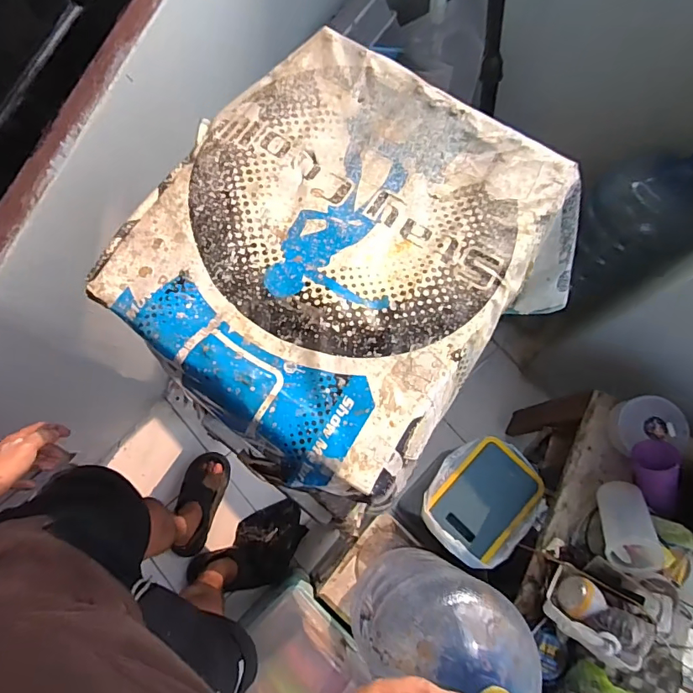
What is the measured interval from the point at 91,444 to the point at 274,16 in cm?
118.7

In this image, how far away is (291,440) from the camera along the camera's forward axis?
43.4 centimetres

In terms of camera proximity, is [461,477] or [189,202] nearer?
[189,202]

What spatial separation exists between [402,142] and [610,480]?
2.839 ft

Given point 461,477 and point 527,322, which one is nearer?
point 461,477

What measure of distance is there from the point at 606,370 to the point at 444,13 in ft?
3.30

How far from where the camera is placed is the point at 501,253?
50.5 cm

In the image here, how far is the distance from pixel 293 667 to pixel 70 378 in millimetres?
752

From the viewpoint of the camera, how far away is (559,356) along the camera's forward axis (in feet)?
4.60

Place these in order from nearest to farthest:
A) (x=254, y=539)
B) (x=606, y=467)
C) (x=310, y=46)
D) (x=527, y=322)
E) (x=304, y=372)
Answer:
(x=304, y=372), (x=310, y=46), (x=606, y=467), (x=254, y=539), (x=527, y=322)

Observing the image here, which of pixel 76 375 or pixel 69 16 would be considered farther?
pixel 76 375

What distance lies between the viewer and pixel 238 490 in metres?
1.30

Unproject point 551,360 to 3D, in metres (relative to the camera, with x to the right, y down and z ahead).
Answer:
(0.586, 0.043, 1.424)

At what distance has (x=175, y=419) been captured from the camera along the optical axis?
4.527ft

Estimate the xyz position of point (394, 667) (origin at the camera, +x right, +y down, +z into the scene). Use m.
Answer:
(0.068, 0.473, 0.703)

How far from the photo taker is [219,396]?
443 mm

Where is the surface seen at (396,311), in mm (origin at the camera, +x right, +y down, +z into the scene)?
(48, -35, 478)

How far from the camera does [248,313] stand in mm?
467

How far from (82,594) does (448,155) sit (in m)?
0.60

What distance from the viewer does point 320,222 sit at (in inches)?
19.90

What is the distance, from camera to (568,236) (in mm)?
610

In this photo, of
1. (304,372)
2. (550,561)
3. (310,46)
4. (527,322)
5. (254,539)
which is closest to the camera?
(304,372)

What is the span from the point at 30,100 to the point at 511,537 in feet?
3.77
